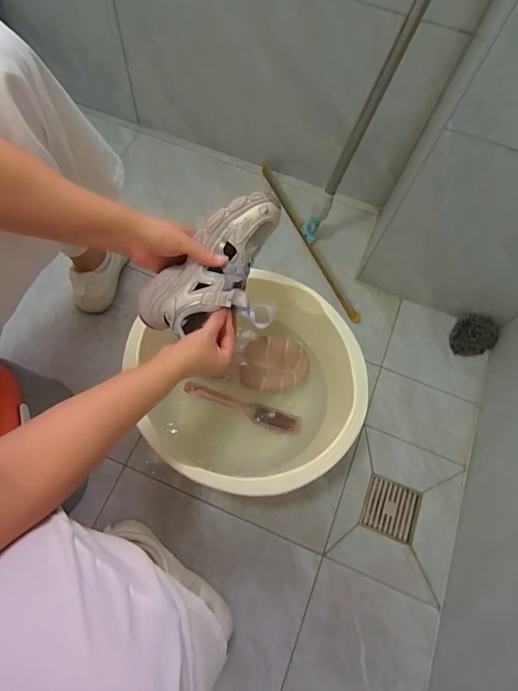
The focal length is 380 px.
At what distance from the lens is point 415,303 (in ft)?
2.987

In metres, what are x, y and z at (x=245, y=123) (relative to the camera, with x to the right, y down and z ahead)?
(-0.040, -0.565, 1.029)

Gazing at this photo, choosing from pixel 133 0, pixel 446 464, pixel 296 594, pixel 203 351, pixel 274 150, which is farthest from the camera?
pixel 274 150

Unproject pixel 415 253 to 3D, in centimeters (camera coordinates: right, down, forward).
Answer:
(31.8, -18.4, 81.5)

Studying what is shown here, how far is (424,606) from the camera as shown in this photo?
64.4 centimetres

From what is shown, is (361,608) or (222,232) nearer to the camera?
(222,232)

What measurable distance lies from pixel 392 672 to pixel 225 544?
0.340 metres

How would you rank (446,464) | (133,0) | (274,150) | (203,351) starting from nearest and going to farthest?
(203,351), (446,464), (133,0), (274,150)

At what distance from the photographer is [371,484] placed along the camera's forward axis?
73.4cm

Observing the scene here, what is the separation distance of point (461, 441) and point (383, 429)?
0.543 feet

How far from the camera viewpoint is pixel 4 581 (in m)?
0.243

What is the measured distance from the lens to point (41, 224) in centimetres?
42.5

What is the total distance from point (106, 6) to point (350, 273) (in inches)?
32.06

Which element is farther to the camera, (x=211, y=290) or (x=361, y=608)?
(x=361, y=608)

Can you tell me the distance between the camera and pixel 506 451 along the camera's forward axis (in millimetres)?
675

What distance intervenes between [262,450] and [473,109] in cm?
60.4

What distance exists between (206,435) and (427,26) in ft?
2.640

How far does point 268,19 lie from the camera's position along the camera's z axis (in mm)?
813

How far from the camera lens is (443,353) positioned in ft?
2.803

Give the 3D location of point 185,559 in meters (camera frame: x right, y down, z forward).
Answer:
(-0.130, 0.382, 0.634)

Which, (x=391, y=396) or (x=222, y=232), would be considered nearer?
(x=222, y=232)

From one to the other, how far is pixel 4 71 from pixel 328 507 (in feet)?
2.523

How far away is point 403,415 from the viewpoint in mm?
782
